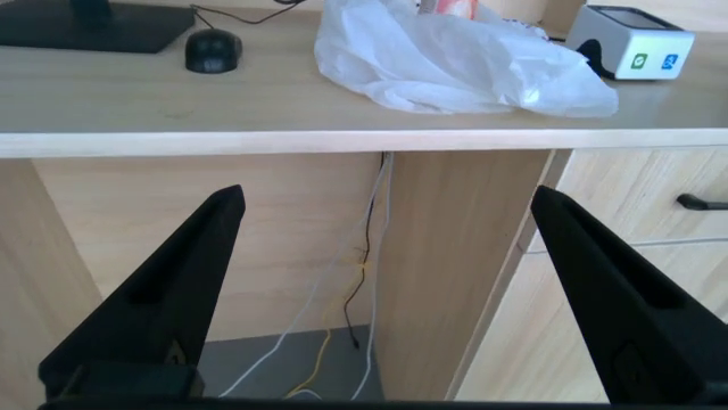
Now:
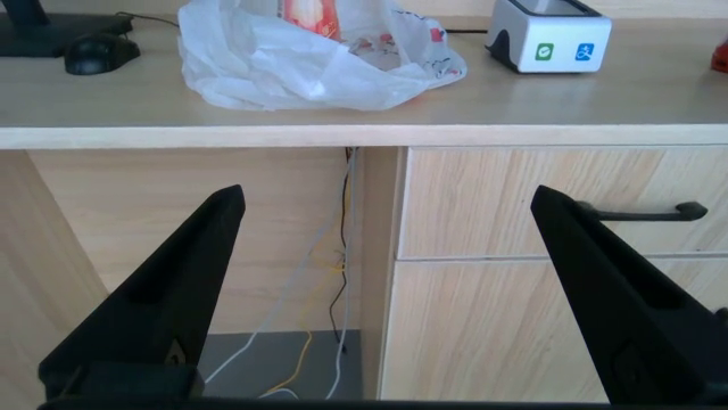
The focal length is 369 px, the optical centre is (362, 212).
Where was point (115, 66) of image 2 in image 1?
[235, 64]
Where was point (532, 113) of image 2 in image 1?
[666, 118]
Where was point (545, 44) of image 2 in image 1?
[641, 54]
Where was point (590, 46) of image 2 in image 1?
[675, 56]
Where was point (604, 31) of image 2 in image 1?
[687, 43]
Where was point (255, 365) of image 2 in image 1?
[272, 369]
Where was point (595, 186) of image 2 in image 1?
[703, 180]
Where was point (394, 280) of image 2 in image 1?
[514, 272]
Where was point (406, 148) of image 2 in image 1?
[572, 150]
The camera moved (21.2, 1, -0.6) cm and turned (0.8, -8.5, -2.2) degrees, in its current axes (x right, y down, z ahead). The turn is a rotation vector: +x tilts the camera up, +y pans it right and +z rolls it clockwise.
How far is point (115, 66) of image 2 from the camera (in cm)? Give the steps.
Same point in image 1: (235, 64)
Lens distortion: small
Without the rotation = (235, 64) rotated by (-0.8, 8.5, 2.2) degrees = (299, 72)
Disparity in x = 299 − 115 = 184 px
Pixels from centre = 299 − 362 = -63 px
Depth = (focal length × move right − pixels from centre × move ahead) / disparity = (369 × 21.2 − (-63) × (-0.6)) / 184 = (7822.8 − 37.8) / 184 = 7785 / 184 = 42.3 cm
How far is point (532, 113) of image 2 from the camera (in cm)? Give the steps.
Same point in image 1: (666, 118)
Lens distortion: small
Without the rotation = (666, 118) rotated by (-0.8, 8.5, 2.2) degrees = (774, 124)
Disparity in x = 774 − 532 = 242 px
Pixels from centre = 774 − 362 = 412 px
Depth = (focal length × move right − pixels from centre × move ahead) / disparity = (369 × 21.2 − 412 × (-0.6)) / 242 = (7822.8 − (-247.2)) / 242 = 8070 / 242 = 33.3 cm
